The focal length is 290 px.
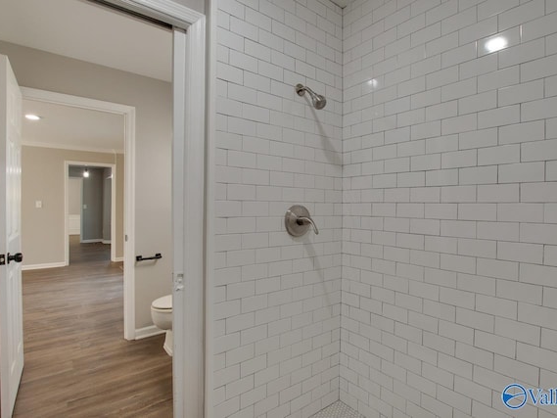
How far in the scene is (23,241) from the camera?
17.8ft

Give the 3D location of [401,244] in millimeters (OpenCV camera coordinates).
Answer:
(621, 177, 1434)

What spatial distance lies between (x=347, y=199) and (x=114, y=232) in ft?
20.2

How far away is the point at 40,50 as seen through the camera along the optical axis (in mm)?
2366

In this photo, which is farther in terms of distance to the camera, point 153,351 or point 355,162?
point 153,351

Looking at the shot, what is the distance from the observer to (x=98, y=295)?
413 centimetres

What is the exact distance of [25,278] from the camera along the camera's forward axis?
4.86m

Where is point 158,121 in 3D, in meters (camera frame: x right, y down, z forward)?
(-1.20, -0.87, 2.90)

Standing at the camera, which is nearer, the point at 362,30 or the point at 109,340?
the point at 362,30

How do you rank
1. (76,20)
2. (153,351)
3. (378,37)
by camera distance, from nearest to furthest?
(378,37) → (76,20) → (153,351)

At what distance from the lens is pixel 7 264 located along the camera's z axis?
1.66 meters

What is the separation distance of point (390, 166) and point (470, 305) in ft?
2.37

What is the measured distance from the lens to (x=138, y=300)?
282 cm

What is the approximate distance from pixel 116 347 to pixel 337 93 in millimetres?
2845

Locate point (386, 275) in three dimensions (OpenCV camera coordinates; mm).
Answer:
(568, 350, 1504)

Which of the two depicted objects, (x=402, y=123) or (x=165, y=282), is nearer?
(x=402, y=123)

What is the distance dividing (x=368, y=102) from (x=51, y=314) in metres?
4.06

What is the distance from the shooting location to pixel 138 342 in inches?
109

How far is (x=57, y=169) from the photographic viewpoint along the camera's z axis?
19.1 feet

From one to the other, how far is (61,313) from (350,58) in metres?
4.05

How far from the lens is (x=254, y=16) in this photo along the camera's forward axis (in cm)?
137

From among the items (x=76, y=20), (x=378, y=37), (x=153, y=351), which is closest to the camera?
(x=378, y=37)

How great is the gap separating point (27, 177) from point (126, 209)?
14.1ft
